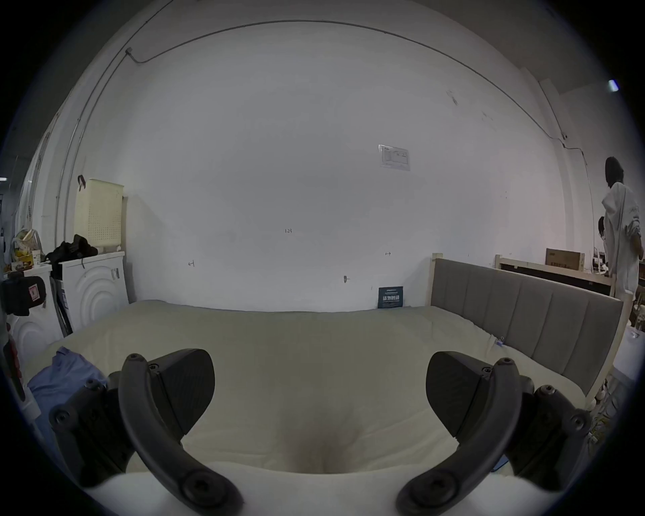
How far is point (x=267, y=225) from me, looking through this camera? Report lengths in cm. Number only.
106.3
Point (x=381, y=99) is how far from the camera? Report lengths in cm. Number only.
102.1
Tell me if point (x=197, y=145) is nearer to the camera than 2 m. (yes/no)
yes
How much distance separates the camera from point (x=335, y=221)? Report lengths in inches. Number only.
43.2
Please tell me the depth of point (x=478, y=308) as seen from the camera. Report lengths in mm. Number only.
682
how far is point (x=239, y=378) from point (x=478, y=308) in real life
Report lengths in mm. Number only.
1013
